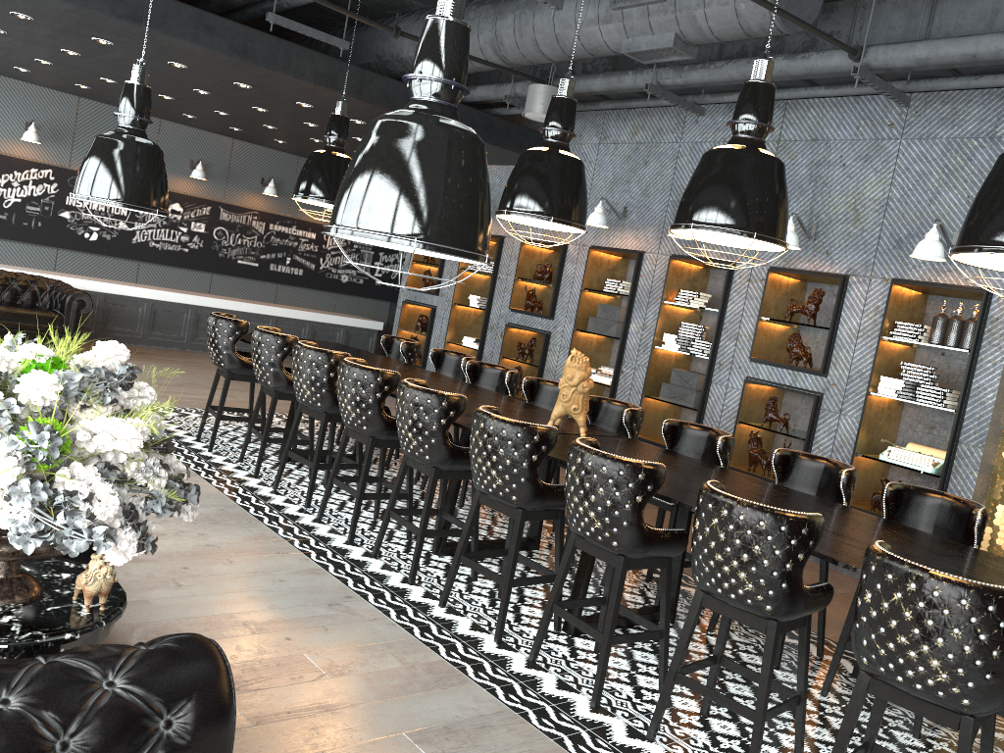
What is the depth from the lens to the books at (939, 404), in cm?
660.2
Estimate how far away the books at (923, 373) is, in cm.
671.4
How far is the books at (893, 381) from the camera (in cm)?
680.5
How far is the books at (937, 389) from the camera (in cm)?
660.6
